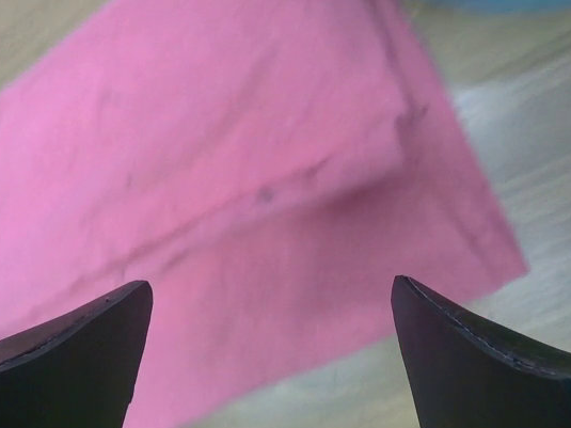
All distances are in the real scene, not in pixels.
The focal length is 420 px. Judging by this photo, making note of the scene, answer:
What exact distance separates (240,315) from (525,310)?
0.153 m

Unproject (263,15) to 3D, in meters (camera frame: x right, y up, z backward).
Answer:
(-0.012, 0.104, -0.225)

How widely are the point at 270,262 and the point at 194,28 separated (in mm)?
135

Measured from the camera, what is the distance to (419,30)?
207 mm

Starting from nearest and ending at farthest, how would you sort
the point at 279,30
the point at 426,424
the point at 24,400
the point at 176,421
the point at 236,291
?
the point at 24,400 → the point at 426,424 → the point at 279,30 → the point at 236,291 → the point at 176,421

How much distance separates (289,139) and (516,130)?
11.1 cm

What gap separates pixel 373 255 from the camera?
22.5 cm

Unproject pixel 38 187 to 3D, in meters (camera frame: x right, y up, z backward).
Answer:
(-0.160, 0.017, -0.272)

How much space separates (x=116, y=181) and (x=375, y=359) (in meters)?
0.184

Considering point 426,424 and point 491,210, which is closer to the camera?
point 426,424

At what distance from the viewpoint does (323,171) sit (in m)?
0.226

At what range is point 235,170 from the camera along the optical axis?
238 millimetres

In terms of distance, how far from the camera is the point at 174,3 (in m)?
0.236

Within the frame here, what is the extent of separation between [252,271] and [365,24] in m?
0.144

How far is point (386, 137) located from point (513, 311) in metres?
0.109

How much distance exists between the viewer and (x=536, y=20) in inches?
7.68

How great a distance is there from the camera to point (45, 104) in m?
0.263

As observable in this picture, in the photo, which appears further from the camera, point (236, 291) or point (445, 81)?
point (236, 291)

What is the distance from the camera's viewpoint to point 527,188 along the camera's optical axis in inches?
8.00

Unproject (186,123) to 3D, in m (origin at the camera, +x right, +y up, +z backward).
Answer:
(-0.056, 0.051, -0.242)

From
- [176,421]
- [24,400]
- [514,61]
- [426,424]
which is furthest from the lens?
[176,421]

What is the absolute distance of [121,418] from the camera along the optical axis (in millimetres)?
119
